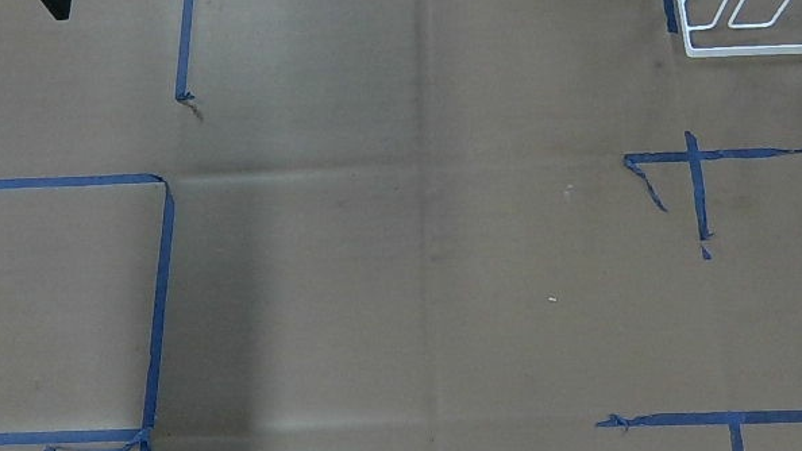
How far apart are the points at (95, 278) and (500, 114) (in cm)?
40.7
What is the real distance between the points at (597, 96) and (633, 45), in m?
0.071
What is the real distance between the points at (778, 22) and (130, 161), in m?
0.644
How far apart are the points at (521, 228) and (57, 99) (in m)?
0.478
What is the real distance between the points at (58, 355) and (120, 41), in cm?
32.5
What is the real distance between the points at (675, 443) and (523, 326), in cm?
15.5
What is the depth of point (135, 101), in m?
0.937
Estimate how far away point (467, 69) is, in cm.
92.5
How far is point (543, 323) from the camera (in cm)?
81.5
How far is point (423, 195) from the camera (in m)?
0.874
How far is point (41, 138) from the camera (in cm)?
92.0
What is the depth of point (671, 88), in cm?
90.5
